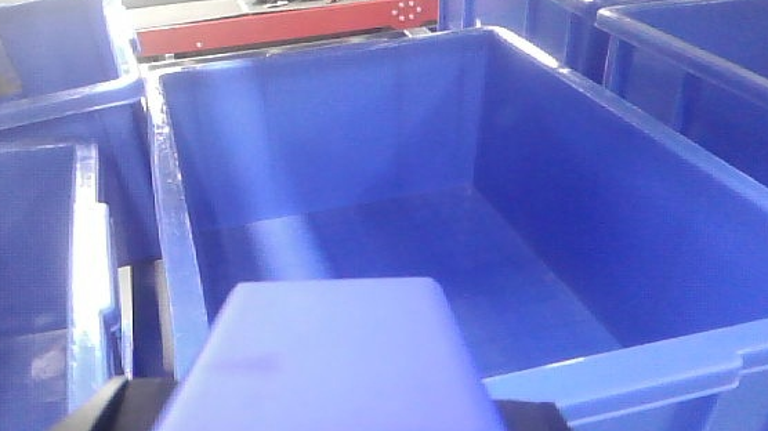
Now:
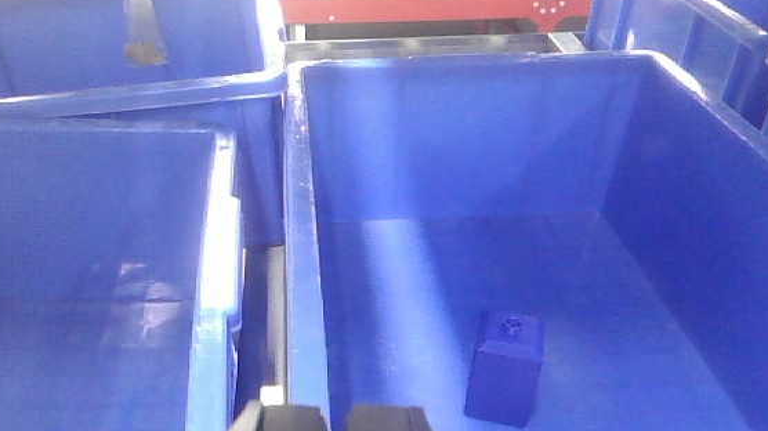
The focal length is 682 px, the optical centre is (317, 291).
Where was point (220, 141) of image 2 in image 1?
[80, 153]
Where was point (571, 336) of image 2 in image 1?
[460, 301]
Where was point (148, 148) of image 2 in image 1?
[5, 169]
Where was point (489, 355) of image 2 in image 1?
hidden
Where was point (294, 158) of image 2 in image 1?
[160, 158]
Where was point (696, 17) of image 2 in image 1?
out of view
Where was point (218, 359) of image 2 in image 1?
[98, 357]
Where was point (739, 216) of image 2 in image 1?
[589, 162]
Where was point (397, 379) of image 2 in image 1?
hidden
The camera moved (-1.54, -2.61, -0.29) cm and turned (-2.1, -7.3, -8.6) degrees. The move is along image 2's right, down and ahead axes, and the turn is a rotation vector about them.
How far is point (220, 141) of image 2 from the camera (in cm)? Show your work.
Same point in image 1: (80, 153)
Lens distortion: small
Without the rotation = (80, 153) rotated by (2.1, 7.3, 8.6) degrees = (196, 105)
Shift in y = 105 - 141 = -36 px
Pixels from centre = 105 - 291 = -186 px
Depth = (focal length * move down - pixels from centre * move ahead) / shift = (682 * (-2.61) - (-186) * (-0.29)) / (-36) = (-1780.02 - 53.94) / (-36) = -1833.96 / (-36) = 50.9 cm
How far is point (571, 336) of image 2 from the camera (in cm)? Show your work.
Same point in image 1: (460, 301)
Lens distortion: small
Without the rotation = (460, 301) rotated by (2.1, 7.3, 8.6) degrees = (552, 305)
Shift in y = 305 - 336 = -31 px
Pixels from centre = 305 - 291 = 14 px
Depth = (focal length * move down - pixels from centre * move ahead) / shift = (682 * (-2.61) - 14 * (-0.29)) / (-31) = (-1780.02 - (-4.06)) / (-31) = -1775.96 / (-31) = 57.3 cm
